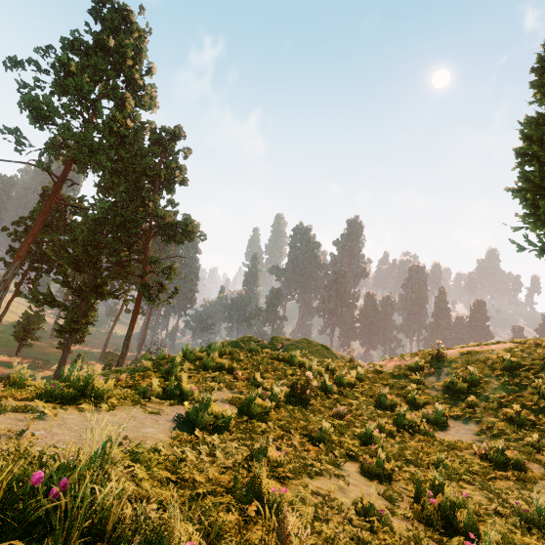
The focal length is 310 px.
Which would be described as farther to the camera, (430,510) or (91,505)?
(430,510)

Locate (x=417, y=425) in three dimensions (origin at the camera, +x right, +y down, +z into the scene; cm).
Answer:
(356, 377, 779)

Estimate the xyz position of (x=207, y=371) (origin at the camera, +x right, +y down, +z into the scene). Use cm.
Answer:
(-184, 279, 881)

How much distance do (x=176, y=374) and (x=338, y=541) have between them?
5850 mm

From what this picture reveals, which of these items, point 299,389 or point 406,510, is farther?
point 299,389

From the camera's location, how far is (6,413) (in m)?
3.38

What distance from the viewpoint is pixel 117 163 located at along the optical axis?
113 feet

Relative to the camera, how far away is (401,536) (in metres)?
2.87

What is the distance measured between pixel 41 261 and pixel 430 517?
5180cm

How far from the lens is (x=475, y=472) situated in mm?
5691

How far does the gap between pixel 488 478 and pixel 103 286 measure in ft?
131

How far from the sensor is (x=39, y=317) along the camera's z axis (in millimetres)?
52564

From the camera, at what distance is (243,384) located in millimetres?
7879

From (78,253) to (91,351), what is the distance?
39.7m

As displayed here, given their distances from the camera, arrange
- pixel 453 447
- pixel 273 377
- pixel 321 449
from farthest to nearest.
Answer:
pixel 273 377 > pixel 453 447 > pixel 321 449

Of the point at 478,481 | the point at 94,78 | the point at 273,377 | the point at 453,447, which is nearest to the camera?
the point at 478,481

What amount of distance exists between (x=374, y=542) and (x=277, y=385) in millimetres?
5316

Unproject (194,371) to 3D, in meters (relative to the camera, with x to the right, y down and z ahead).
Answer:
(-2.10, 2.68, 8.43)

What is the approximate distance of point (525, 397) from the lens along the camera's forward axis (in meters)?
9.13

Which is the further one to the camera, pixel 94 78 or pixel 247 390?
pixel 94 78

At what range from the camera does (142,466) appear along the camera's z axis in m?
2.68

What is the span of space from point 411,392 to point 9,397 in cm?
997

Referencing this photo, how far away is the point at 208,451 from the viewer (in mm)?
3603
